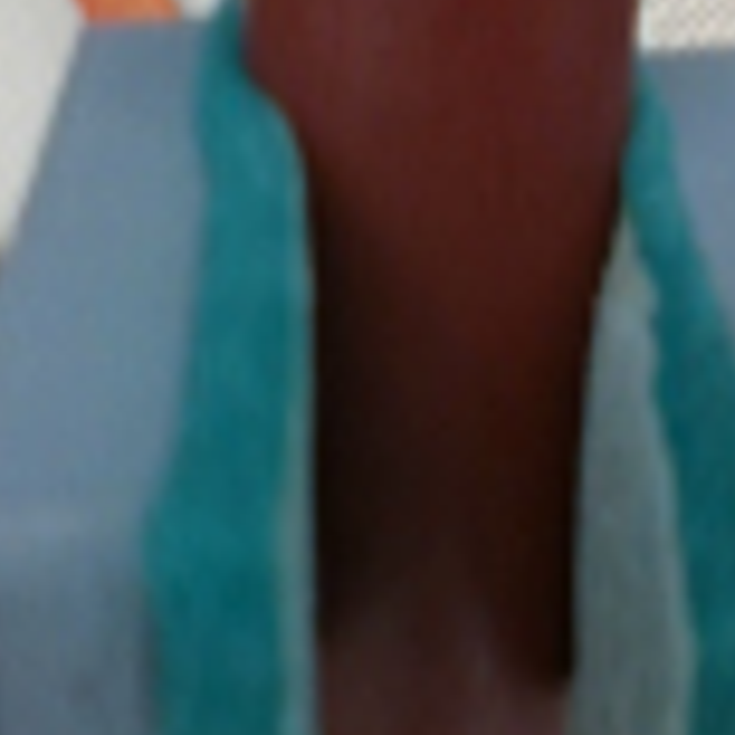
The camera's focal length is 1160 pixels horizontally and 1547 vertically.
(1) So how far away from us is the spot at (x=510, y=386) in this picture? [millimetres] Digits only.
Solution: 76
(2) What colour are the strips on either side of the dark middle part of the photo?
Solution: Teal
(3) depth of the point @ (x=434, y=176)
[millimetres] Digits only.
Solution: 71
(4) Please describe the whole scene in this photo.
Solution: This is a very blurry close-up of a dark reddish-brown shape running from top to bottom through the middle. Teal strips run along both sides of it, with blue-grey areas beyond them. A small patch of orange shows at the top left, and it is hard to say what any of the objects are.
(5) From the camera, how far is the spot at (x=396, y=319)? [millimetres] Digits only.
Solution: 74
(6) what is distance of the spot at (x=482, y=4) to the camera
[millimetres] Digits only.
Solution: 68
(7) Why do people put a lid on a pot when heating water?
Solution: A lid keeps the heat in, so the water boils sooner.
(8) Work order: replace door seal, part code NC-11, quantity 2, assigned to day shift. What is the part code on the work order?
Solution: NC-11
